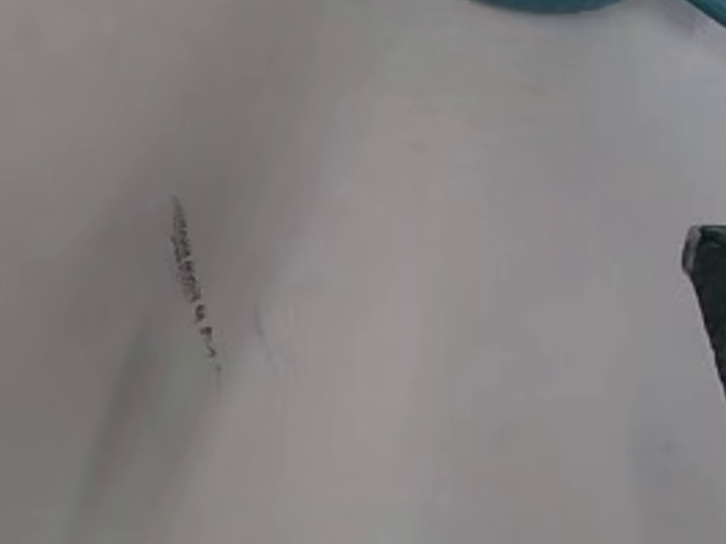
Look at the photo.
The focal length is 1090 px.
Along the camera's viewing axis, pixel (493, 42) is 0.209 metres out.
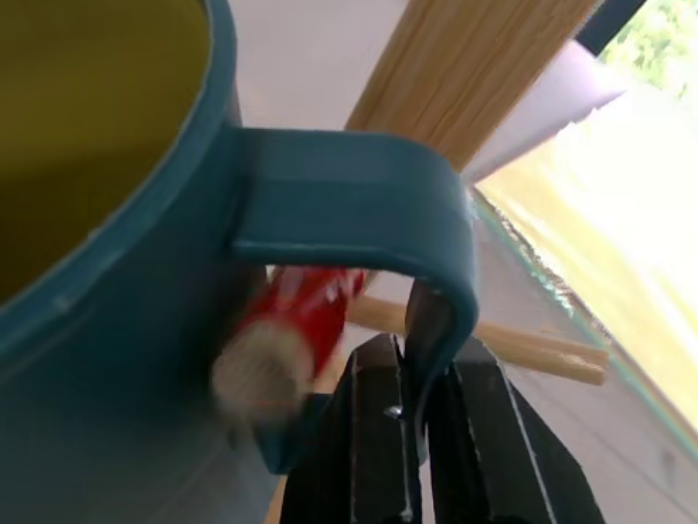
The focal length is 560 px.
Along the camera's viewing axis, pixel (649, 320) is 0.355 metres out.
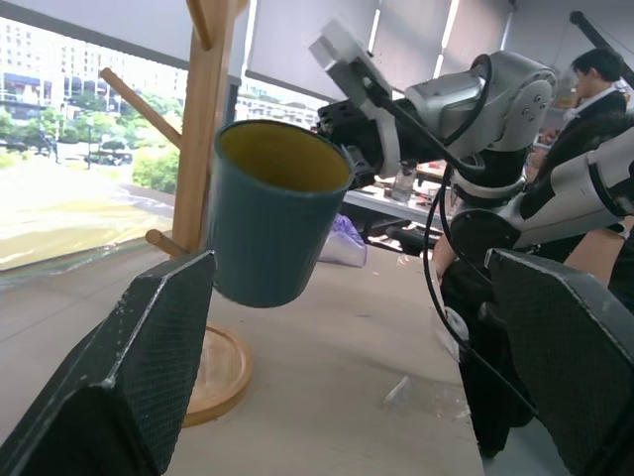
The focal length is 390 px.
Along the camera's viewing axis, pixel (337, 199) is 0.214 metres out.
